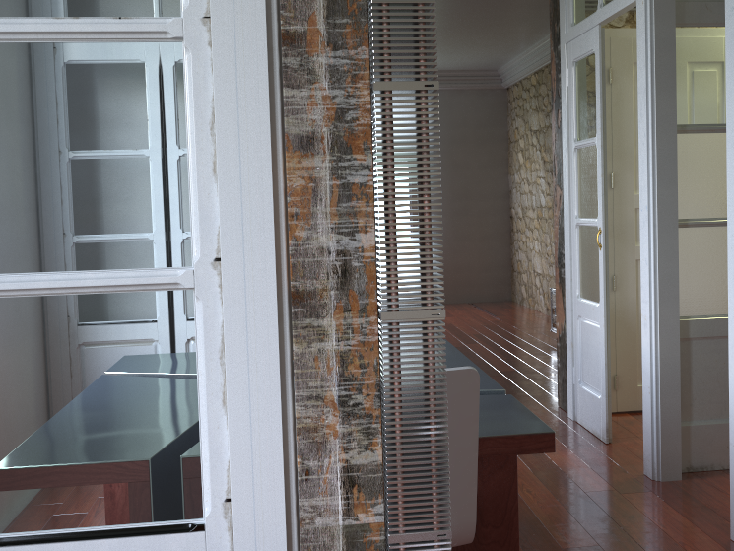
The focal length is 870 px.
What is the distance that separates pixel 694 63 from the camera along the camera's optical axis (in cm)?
390

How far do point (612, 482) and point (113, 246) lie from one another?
9.93 feet

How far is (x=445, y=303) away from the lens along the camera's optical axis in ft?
37.4

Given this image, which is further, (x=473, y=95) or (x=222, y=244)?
(x=473, y=95)

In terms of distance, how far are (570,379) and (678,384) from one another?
3.96 feet

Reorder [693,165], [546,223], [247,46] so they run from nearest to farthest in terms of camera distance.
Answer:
1. [247,46]
2. [693,165]
3. [546,223]

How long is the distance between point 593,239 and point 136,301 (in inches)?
138

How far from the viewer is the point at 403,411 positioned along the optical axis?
1.54m

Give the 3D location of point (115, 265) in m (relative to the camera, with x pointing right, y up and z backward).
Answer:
(-0.43, 0.02, -1.54)

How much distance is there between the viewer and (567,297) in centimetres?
508

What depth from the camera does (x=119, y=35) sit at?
4.93ft

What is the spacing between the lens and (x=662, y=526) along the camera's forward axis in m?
3.38

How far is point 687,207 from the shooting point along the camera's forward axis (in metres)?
3.94

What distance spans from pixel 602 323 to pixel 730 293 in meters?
1.41

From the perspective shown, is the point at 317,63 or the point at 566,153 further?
the point at 566,153

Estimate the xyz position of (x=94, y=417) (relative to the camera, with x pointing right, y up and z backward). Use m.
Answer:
(-0.48, -0.25, -1.56)

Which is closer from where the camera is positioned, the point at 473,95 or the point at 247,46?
the point at 247,46

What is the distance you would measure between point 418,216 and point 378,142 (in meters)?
0.16

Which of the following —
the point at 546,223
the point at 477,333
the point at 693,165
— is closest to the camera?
the point at 693,165

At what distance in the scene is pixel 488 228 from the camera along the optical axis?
1138 cm

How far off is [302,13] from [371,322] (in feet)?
1.80

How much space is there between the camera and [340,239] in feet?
5.02

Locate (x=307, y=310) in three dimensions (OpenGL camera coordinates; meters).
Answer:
(-0.10, -0.06, -1.53)
